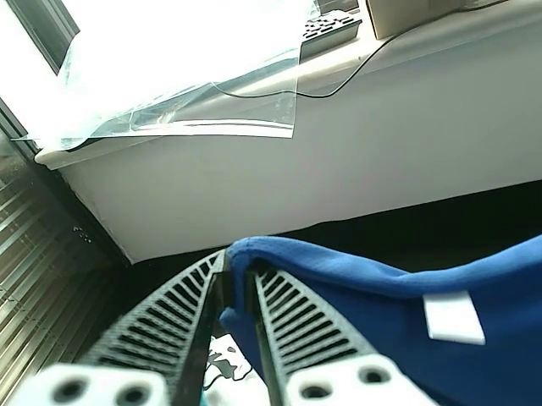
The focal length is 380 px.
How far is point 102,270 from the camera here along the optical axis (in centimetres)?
73.5

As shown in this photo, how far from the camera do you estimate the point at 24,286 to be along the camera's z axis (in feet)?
1.90

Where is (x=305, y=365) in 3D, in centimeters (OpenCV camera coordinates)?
(0.9, 3.5, 8.0)

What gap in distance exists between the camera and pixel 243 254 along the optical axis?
0.423 ft

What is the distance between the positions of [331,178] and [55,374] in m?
0.52

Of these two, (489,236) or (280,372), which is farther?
(489,236)

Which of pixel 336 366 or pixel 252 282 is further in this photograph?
pixel 252 282

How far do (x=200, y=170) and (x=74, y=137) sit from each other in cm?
18.7

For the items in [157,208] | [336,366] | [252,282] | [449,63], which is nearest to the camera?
[336,366]

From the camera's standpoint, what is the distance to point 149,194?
65.0cm

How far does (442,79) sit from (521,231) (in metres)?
0.24

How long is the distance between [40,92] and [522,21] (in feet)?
2.39

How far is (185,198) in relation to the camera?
0.64 meters

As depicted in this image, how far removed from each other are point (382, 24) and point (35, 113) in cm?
57.6

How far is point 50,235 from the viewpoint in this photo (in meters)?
0.64

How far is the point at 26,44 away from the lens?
68.3cm

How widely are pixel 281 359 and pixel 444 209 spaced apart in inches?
23.47

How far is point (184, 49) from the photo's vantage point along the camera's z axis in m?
0.60

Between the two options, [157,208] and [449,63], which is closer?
[449,63]

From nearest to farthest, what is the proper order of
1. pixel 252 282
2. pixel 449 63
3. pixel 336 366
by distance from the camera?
1. pixel 336 366
2. pixel 252 282
3. pixel 449 63

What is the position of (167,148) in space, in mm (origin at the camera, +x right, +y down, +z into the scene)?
(-143, -73, 584)

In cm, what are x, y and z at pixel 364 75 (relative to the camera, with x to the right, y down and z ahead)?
(12.4, -14.6, 46.6)

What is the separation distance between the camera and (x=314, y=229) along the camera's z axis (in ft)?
2.12
